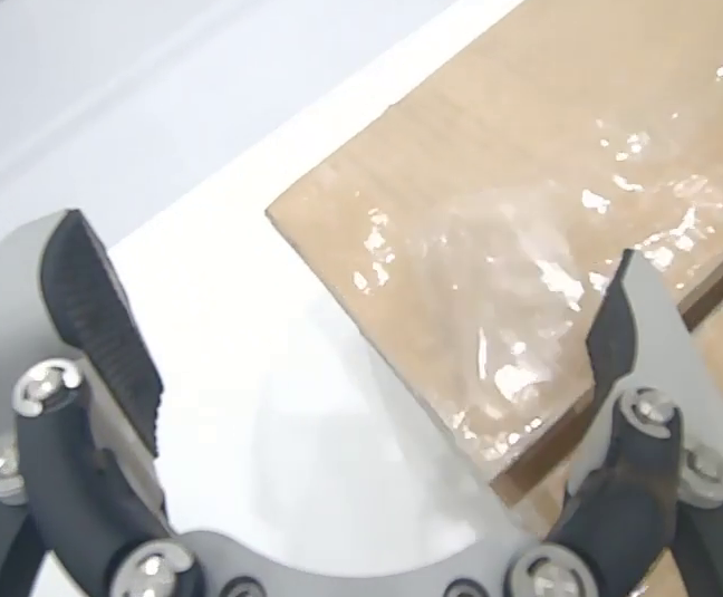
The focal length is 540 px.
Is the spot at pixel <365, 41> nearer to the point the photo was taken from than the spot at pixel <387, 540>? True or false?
False
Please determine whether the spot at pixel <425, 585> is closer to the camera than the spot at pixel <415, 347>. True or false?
True
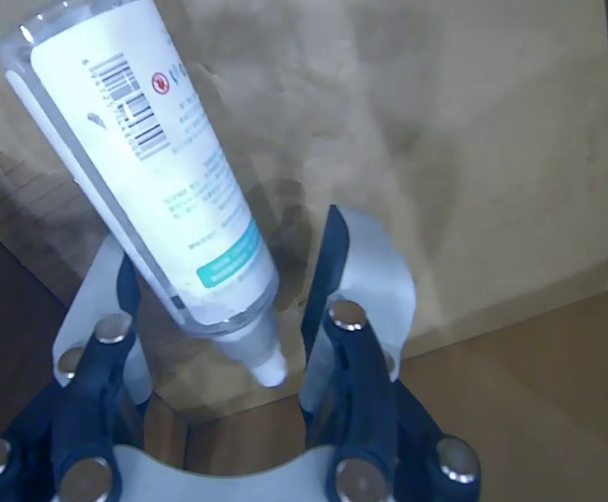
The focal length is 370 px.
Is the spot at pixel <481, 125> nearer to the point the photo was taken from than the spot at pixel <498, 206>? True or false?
True
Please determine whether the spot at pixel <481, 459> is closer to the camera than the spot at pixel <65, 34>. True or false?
False
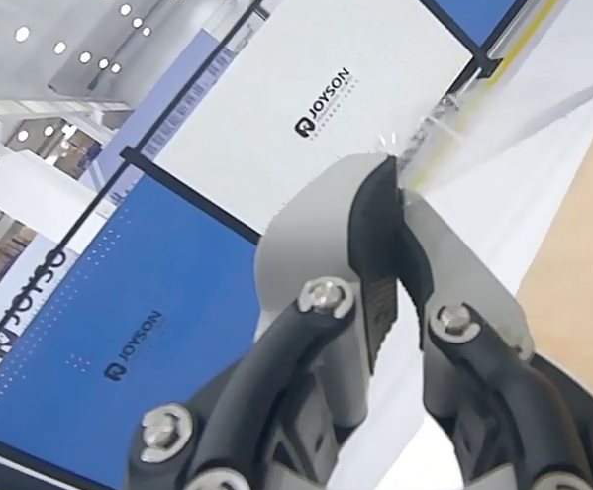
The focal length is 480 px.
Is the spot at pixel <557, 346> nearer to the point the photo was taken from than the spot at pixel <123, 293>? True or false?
True
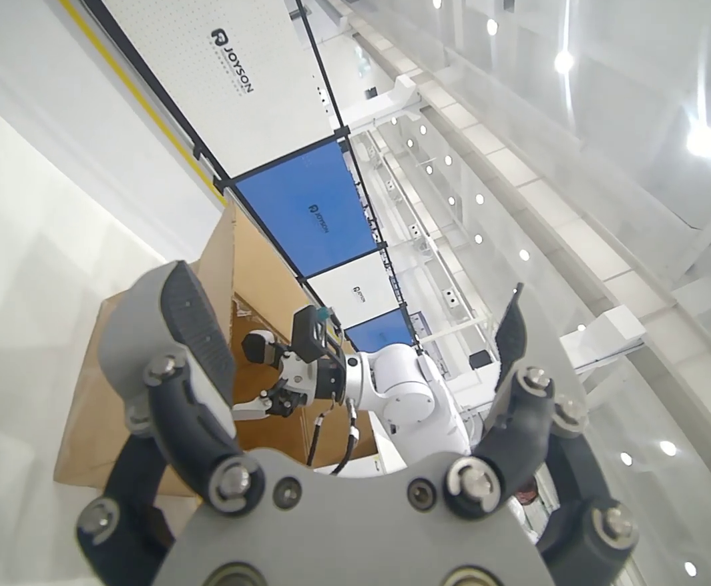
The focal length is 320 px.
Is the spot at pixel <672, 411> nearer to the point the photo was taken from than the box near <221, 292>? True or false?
False
